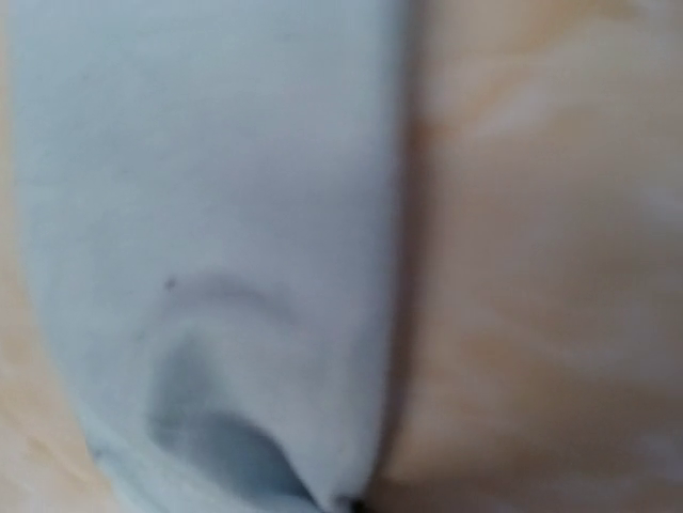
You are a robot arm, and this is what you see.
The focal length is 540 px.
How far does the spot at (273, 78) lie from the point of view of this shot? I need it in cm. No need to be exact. 8 cm
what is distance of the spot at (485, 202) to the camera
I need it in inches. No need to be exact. 3 in
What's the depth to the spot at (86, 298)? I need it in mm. 96 mm
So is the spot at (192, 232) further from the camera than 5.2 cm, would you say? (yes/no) yes
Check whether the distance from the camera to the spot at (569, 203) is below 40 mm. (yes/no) no
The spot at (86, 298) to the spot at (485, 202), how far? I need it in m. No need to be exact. 0.07 m
